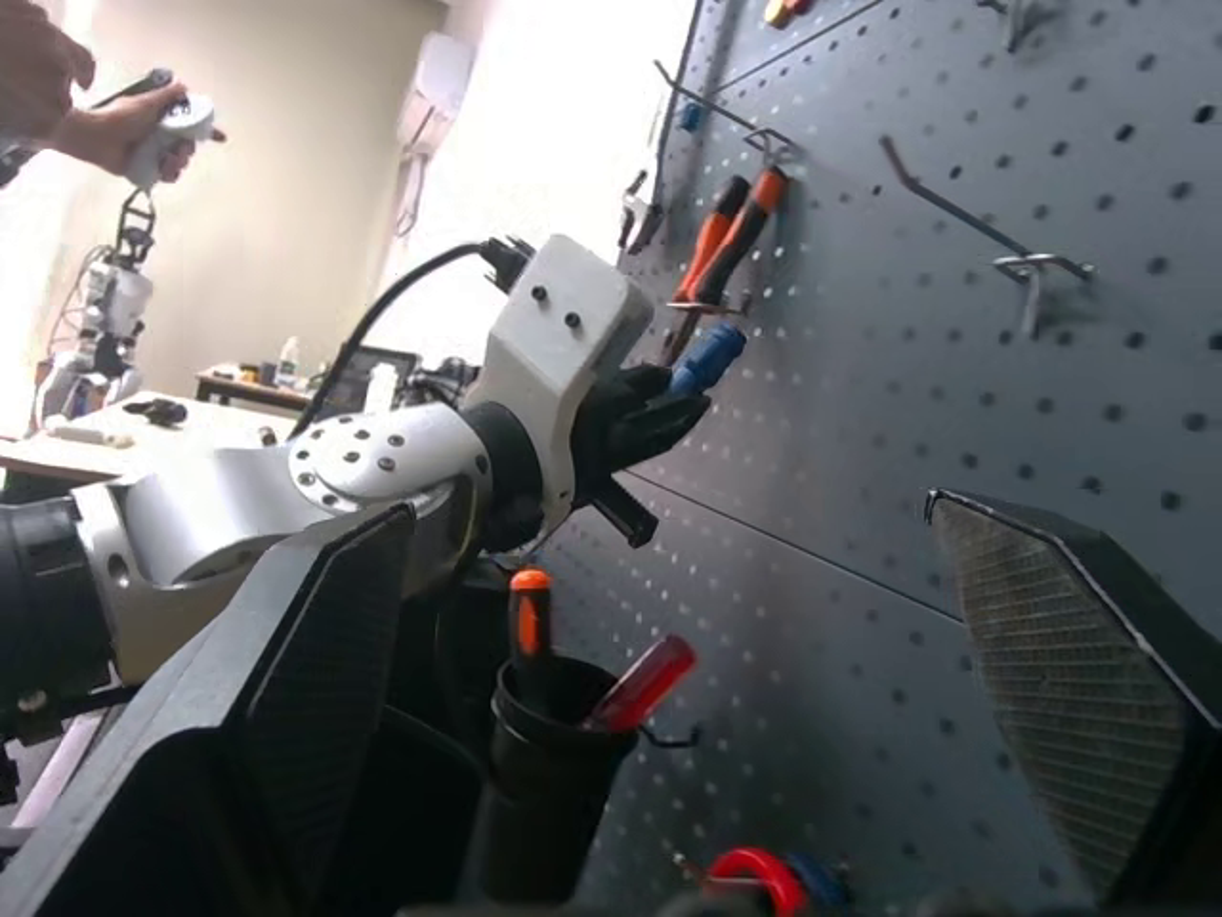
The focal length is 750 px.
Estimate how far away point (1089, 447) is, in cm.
23.4
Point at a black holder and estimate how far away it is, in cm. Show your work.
Location: (554, 768)
Edges: (490, 774), (607, 791)
Apparent size = √((607 − 490)² + (791 − 774)²) = 118 px
Physical size ≈ 6.2 cm
Depth = focal length × physical size / apparent size = 750 × 6.2 / 118 = 39.4 cm
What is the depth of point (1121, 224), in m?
0.243
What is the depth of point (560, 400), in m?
0.262
